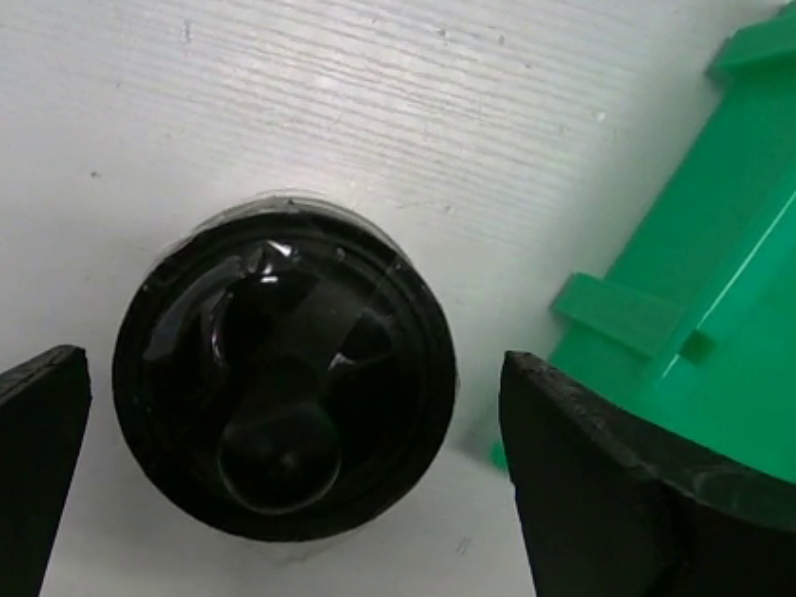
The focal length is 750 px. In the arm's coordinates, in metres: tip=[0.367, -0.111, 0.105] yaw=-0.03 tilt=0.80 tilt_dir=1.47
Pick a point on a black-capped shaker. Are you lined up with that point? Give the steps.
Black-capped shaker: pixel (285, 387)
Spot straight below the gripper: (290, 364)
Error right in the image: about -0.001 m
Error up in the image: about 0.004 m
Image right, in the arm's axes = (cos(yaw), sin(yaw)) = (cos(-0.03), sin(-0.03)) = (1.000, -0.030)
Image up, in the arm's axes = (-sin(yaw), cos(yaw)) = (0.030, 1.000)
Move = error right * image right + error up * image up = -0.001 * (1.000, -0.030) + 0.004 * (0.030, 1.000) = (-0.001, 0.004) m
Target = tip + move = (0.367, -0.111) + (-0.001, 0.004) = (0.366, -0.107) m
Distance to move = sqrt((-0.001)^2 + 0.004^2) = 0.004 m
Lined up (within 0.02 m)? 0.004 < 0.02, so yes
